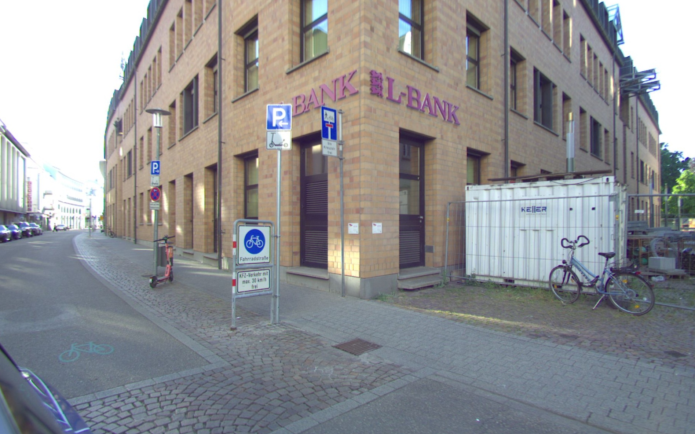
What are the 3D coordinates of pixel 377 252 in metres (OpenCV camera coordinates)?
(0.60, 0.71, 7.44)

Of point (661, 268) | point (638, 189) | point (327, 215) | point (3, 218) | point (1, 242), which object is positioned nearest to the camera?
point (638, 189)

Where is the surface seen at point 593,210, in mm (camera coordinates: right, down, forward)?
(4865, -122, 7315)

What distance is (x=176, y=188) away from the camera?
1706cm

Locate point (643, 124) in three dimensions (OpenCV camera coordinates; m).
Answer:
(29.40, -8.94, 36.79)

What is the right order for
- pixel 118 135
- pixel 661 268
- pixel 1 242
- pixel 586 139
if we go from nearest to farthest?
pixel 661 268, pixel 586 139, pixel 1 242, pixel 118 135

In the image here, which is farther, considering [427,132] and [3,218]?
[3,218]

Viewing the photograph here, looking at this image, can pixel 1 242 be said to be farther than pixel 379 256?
Yes

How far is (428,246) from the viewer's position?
9277mm

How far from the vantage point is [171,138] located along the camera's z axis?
1856cm

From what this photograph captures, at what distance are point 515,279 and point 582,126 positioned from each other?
51.4ft

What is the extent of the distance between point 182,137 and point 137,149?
12229mm

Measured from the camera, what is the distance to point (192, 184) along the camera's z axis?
16.3m

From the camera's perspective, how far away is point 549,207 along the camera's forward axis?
7.84 metres

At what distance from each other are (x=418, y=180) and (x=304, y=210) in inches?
119

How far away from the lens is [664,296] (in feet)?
23.1

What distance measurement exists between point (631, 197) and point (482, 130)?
490 cm

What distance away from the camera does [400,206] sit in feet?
26.4

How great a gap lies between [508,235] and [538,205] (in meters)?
0.91

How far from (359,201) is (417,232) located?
2355 millimetres

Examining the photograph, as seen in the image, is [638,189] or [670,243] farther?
[670,243]

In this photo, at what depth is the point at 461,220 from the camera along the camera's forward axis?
981 cm

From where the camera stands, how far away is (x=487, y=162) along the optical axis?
36.9 ft
